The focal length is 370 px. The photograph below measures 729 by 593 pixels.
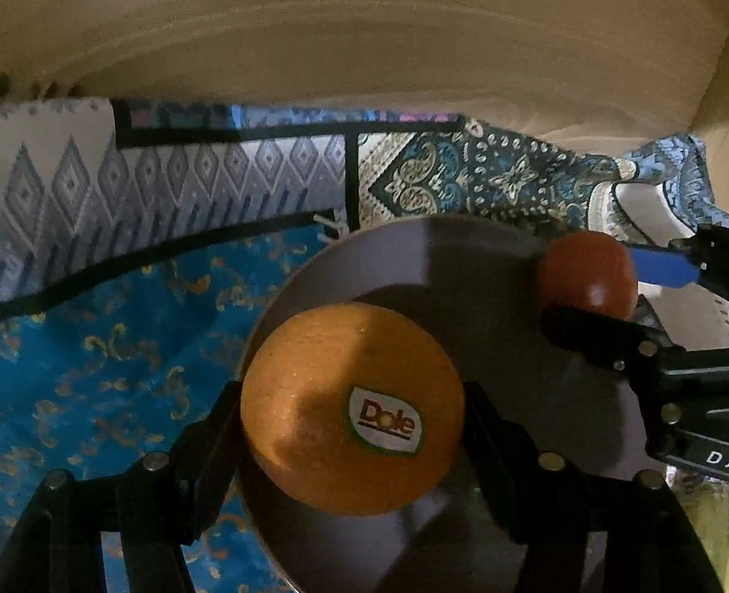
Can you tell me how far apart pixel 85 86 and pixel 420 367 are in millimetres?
188

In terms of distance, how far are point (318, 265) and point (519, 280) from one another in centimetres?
9.8

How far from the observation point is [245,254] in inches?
6.67

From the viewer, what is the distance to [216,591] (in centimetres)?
9.6

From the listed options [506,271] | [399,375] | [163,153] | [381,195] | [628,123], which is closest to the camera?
[399,375]

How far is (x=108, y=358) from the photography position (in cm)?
11.4

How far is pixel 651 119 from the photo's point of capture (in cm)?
23.6

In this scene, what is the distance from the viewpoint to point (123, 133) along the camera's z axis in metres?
0.096

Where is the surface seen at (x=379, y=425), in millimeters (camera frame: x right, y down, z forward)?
(4, 29, 80)

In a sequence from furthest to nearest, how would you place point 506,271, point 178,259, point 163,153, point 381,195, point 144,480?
1. point 381,195
2. point 506,271
3. point 178,259
4. point 163,153
5. point 144,480

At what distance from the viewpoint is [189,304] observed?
0.484 ft

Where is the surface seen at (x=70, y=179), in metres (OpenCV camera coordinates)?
(-0.089, -0.035, 0.082)

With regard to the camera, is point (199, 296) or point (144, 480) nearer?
point (144, 480)

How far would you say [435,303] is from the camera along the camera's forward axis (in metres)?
0.169

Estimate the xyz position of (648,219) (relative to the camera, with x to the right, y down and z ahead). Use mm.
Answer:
(252, -67, 251)

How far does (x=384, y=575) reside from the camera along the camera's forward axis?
101 mm

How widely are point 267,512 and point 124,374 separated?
8.0 cm

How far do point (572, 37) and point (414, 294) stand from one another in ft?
0.650

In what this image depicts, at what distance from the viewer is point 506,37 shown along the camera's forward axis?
162mm

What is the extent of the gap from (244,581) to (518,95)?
0.292 metres

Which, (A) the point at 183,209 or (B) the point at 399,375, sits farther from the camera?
(A) the point at 183,209

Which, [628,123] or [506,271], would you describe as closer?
[506,271]

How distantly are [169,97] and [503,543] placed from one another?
24.2cm
